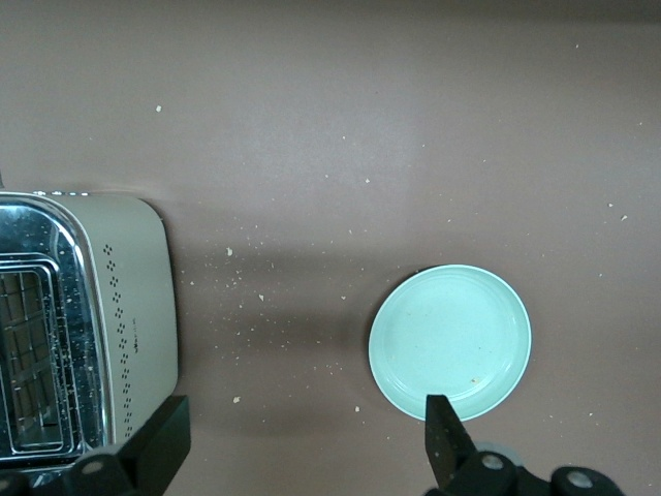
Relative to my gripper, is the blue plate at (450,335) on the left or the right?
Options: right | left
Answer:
right
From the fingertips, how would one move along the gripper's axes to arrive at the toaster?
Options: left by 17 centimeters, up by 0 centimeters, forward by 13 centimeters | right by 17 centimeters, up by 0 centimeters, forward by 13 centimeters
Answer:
left by 17 centimeters, up by 0 centimeters, forward by 13 centimeters
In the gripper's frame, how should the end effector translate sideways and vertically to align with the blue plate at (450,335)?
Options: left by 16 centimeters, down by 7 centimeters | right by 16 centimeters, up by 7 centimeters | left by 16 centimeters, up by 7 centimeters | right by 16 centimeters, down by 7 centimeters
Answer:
right by 16 centimeters, down by 7 centimeters
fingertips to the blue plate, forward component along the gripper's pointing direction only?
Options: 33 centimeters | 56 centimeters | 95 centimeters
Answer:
33 centimeters
